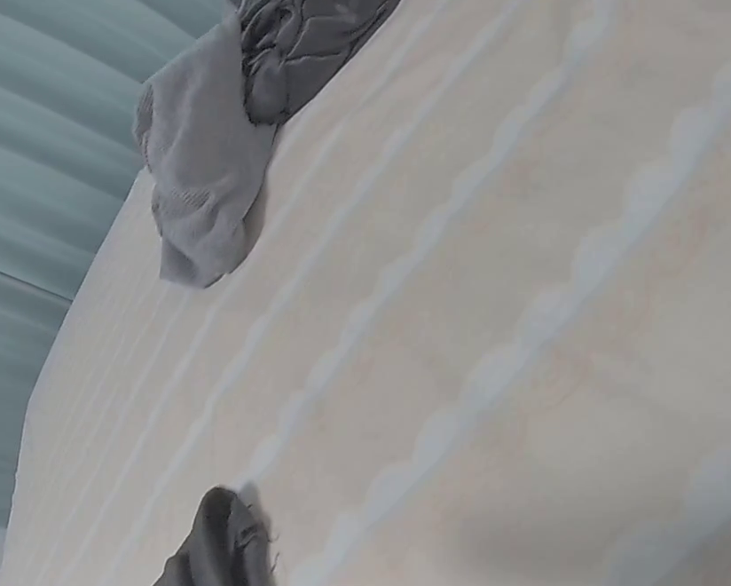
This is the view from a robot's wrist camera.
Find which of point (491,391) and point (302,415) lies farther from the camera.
point (302,415)
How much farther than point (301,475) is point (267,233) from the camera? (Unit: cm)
approximately 14.2cm
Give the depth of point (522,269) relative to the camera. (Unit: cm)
approximately 16.8cm
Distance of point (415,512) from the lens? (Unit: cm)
approximately 15.0cm
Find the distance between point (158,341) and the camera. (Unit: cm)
approximately 43.1cm
